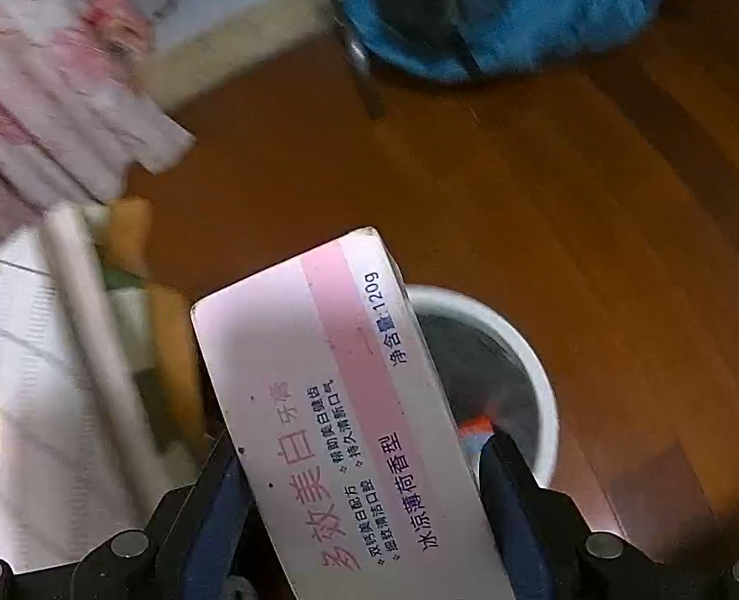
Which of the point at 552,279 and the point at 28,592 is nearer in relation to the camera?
the point at 28,592

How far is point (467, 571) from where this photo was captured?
0.310 feet

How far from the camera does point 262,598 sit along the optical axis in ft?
1.97

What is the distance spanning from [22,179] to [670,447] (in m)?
1.23

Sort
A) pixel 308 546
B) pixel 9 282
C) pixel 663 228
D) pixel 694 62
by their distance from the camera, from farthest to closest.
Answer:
pixel 694 62 → pixel 663 228 → pixel 9 282 → pixel 308 546

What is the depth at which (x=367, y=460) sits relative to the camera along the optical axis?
10.0 centimetres

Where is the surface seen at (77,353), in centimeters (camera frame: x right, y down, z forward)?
(-21.7, 3.8, 33.8)

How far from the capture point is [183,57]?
3.998 feet

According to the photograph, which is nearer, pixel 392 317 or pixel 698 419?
pixel 392 317

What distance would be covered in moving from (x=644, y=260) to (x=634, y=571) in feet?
2.32

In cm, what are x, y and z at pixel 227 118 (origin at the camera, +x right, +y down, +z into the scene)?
(-30.5, -39.3, 103.8)

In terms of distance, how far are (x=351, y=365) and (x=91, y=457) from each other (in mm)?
285

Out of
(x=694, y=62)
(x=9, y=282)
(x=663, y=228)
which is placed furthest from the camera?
(x=694, y=62)

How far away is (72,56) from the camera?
755mm

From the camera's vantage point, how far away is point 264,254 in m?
0.85

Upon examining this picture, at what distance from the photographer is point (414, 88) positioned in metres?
0.92

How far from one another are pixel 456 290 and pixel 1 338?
1.896 feet

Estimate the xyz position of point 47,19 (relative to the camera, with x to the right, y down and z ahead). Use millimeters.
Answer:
(-564, -497, 678)

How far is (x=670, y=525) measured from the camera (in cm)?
52.2

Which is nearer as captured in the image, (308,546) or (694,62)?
(308,546)

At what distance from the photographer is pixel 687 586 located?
6.3 cm

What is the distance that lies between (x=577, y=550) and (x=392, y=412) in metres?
0.04

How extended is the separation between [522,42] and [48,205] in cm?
99.5
